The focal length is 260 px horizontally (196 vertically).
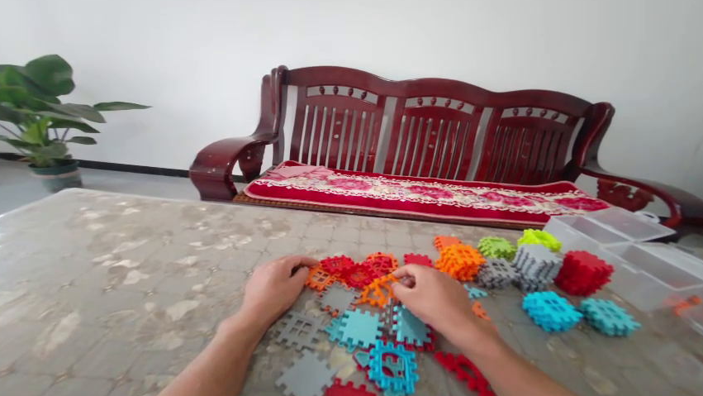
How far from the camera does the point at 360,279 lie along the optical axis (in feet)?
1.463

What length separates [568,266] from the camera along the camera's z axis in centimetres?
45.2

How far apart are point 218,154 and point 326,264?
0.668m

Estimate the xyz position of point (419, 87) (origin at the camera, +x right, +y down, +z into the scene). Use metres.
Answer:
(0.331, -0.715, 1.184)

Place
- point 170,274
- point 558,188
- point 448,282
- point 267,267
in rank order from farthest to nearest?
point 558,188, point 170,274, point 267,267, point 448,282

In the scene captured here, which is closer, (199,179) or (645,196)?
(199,179)

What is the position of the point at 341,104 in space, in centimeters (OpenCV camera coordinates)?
(-5.1, -61.9, 124.7)

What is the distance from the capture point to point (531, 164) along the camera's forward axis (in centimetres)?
134.3

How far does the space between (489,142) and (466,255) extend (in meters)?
1.111

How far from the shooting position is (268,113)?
4.078 feet

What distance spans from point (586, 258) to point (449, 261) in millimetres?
230

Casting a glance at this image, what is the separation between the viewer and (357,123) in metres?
1.287

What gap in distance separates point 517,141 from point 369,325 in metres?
1.403

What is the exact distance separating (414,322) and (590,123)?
157.2 cm

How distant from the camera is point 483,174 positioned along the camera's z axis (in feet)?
4.474

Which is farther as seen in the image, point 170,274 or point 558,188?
point 558,188

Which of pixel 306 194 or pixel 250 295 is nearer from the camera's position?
pixel 250 295

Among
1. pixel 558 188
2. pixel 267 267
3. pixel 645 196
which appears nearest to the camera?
pixel 267 267

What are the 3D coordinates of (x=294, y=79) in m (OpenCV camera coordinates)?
(-0.276, -0.756, 1.187)

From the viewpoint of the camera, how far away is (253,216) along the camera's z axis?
0.609 m

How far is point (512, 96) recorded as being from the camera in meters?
1.204

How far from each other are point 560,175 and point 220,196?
164.9 centimetres

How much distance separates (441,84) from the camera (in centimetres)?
117.9
